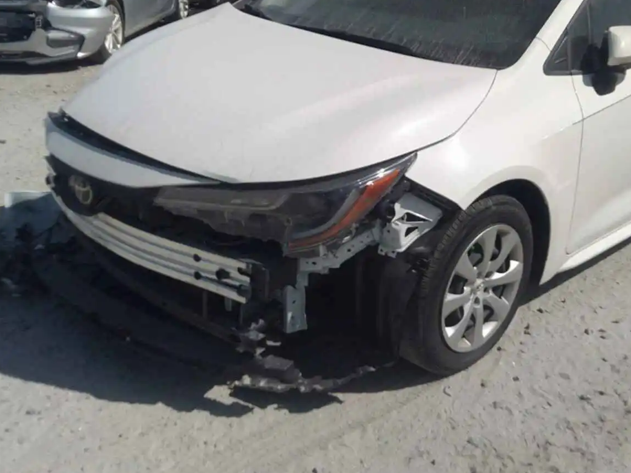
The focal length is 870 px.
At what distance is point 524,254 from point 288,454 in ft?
4.08

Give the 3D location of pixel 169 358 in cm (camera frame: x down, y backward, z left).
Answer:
(45, -322, 53)

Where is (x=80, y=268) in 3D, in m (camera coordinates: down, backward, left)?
(0.13, -3.63, 0.97)

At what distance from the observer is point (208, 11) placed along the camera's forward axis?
4.46 meters

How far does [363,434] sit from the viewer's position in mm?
3102

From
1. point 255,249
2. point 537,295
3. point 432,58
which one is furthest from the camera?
point 537,295

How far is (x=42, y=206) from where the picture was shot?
14.5 feet

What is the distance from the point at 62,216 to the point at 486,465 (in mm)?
1960

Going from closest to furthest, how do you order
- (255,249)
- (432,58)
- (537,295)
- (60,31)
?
(255,249) → (432,58) → (537,295) → (60,31)

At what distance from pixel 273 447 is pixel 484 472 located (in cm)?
72

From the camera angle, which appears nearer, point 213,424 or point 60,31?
point 213,424

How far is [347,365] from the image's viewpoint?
3.45 metres

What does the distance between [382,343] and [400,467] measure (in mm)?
471

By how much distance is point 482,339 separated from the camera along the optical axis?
347cm

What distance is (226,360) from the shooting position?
10.3 feet

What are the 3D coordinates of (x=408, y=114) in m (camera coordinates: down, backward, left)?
(-0.43, -3.03, -0.33)

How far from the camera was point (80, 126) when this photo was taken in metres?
3.35

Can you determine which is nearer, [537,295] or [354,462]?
[354,462]

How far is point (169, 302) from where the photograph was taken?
315 cm

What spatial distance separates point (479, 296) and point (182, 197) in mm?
1228

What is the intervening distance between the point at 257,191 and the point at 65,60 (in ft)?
19.9

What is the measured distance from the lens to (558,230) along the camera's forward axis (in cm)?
358

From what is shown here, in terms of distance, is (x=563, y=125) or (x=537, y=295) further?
(x=537, y=295)
